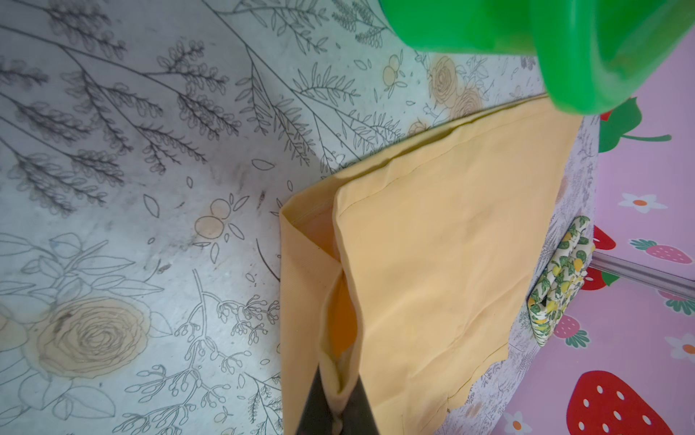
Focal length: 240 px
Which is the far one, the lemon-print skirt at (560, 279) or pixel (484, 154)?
The lemon-print skirt at (560, 279).

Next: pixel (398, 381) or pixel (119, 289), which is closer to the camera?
Pixel (119, 289).

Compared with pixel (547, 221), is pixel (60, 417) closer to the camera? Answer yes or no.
Yes.

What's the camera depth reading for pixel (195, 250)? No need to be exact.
0.12m.

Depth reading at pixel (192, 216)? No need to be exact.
0.11m.

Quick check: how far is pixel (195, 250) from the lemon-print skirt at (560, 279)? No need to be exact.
0.55m.

